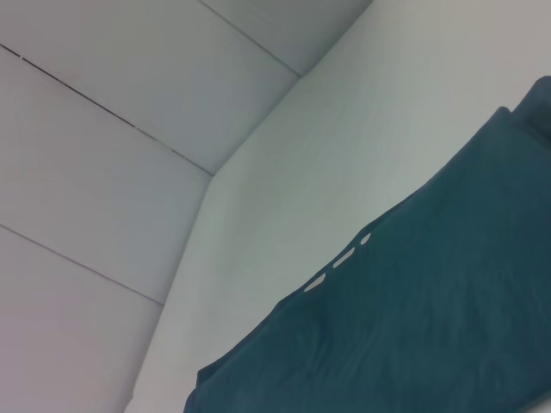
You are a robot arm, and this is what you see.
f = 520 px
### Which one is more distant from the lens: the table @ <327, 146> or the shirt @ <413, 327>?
The table is the more distant one.

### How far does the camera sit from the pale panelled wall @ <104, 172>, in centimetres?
112 centimetres.

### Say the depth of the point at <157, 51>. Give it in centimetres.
I'd say 105 centimetres.

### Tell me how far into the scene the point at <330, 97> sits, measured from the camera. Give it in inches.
I'd say 33 inches.

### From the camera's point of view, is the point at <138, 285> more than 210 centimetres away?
no

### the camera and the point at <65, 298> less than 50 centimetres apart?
no

